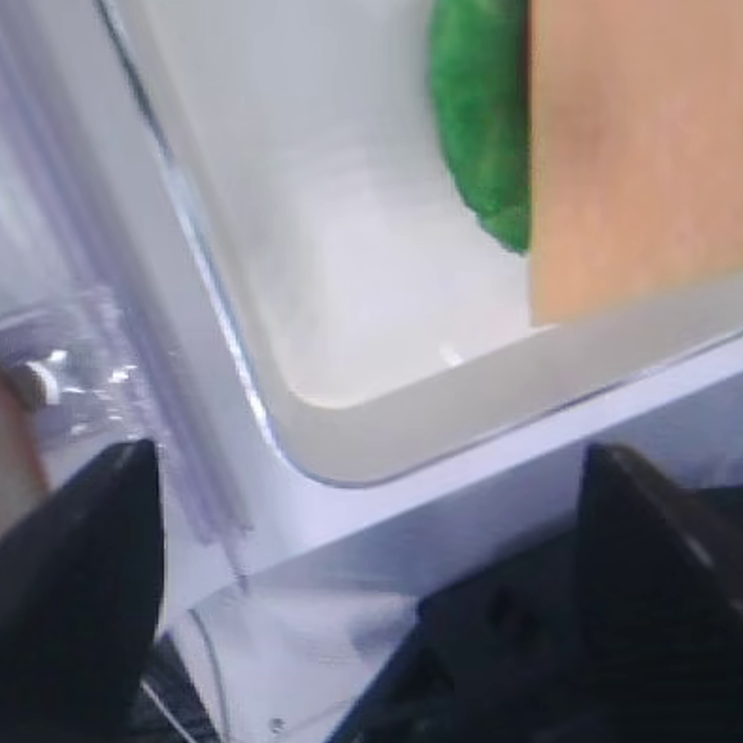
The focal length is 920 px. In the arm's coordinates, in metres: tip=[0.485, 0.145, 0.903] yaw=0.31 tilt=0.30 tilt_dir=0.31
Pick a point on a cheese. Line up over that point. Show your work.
Cheese: pixel (706, 25)
Going straight down, the gripper lands at: (223, 215)
Gap right in the picture ≈ 0.093 m
Gap up in the picture ≈ 0.047 m
Picture right, in the arm's axes = (cos(yaw), sin(yaw)) = (cos(0.31), sin(0.31)) = (0.952, 0.305)
Picture up, in the arm's axes = (-sin(yaw), cos(yaw)) = (-0.305, 0.952)
Move = gap right × picture right + gap up × picture up = 0.093 × (0.952, 0.305) + 0.047 × (-0.305, 0.952) = (0.074, 0.073) m
Goal = tip + move = (0.485, 0.145) + (0.074, 0.073) = (0.559, 0.218) m
Distance to move = √(0.074² + 0.073²) = 0.104 m
Lined up to begin with (within 0.02 m)? 0.104 ≥ 0.02, so no
